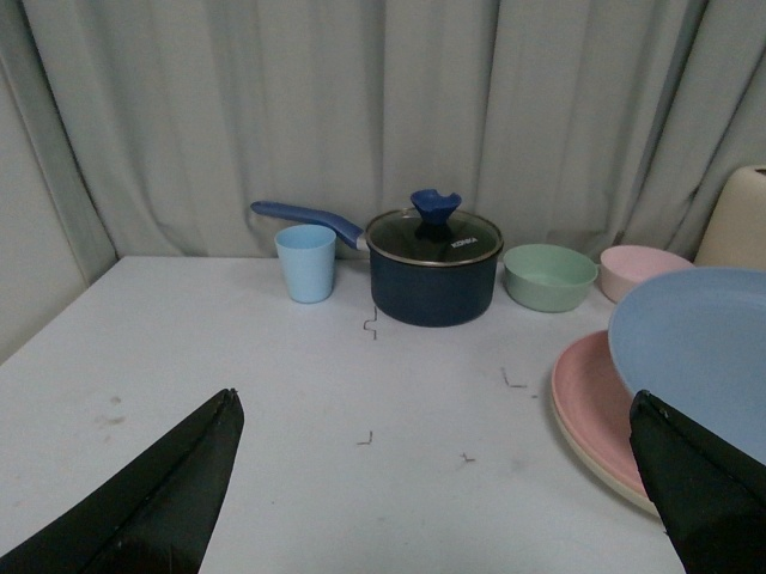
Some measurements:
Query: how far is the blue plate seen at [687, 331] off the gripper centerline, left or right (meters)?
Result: Right: 0.261 m.
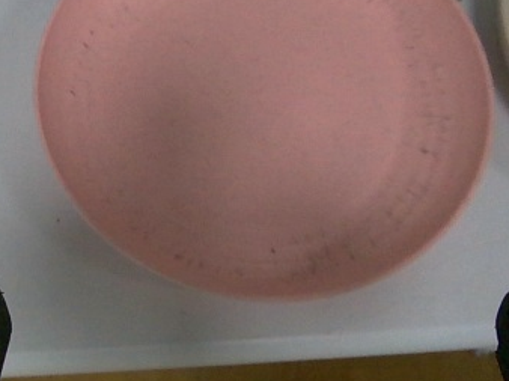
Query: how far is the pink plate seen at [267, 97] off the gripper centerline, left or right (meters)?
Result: Right: 0.036 m.
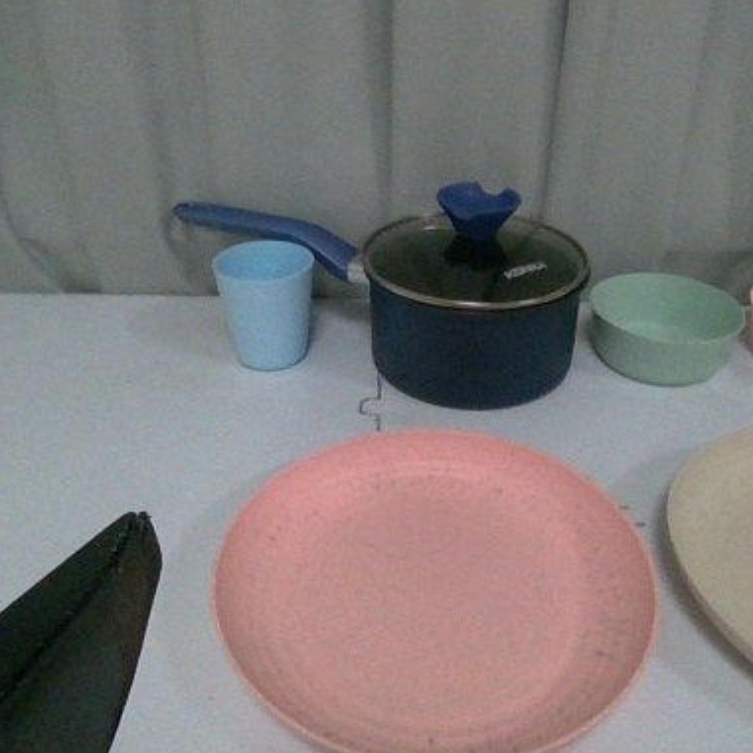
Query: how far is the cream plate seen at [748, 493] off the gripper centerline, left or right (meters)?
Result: Right: 0.211 m.
